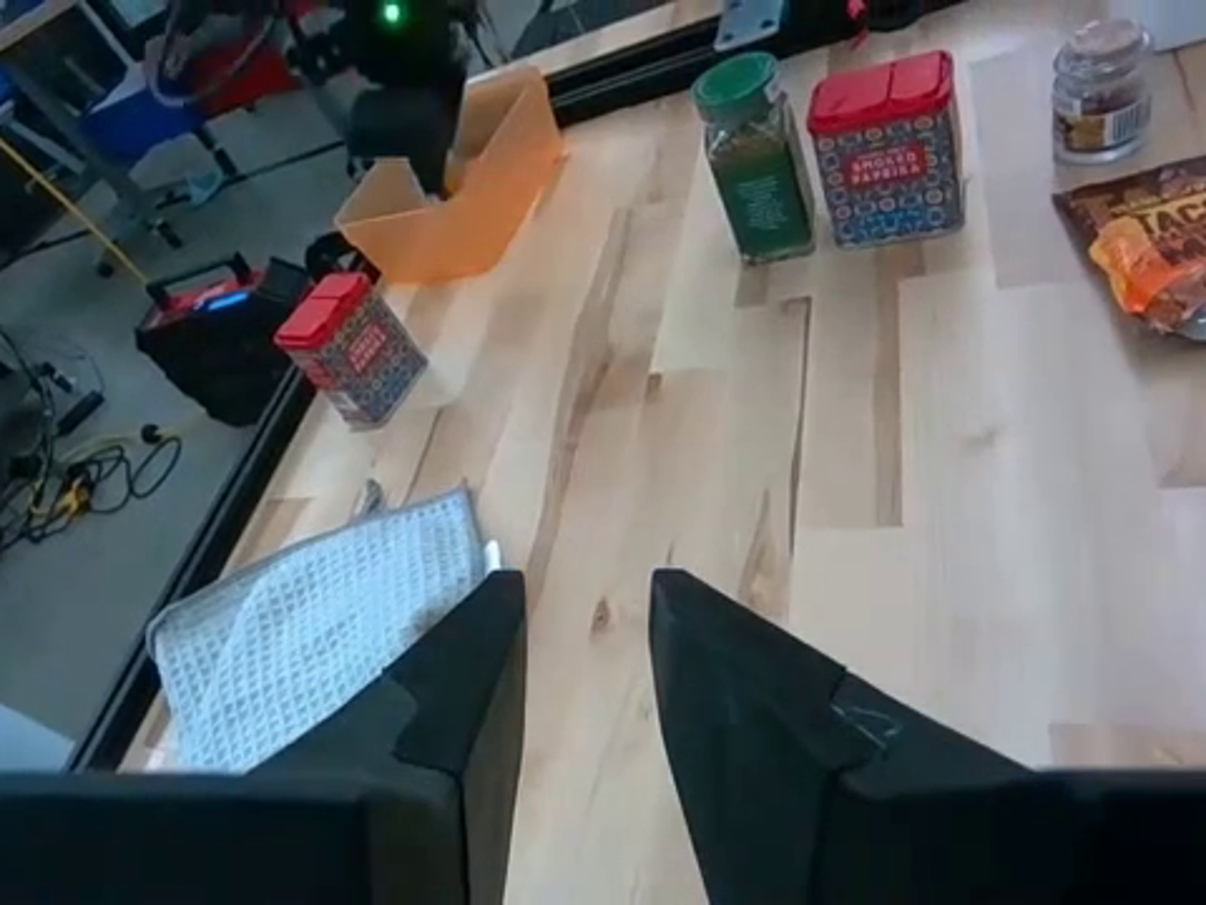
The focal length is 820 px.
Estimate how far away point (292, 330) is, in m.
0.525
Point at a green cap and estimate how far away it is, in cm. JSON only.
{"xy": [734, 86], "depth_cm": 41.6}
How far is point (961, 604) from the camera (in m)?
0.309
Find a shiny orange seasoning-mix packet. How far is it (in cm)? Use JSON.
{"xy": [1192, 230], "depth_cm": 35.2}
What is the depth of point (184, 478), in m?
2.492
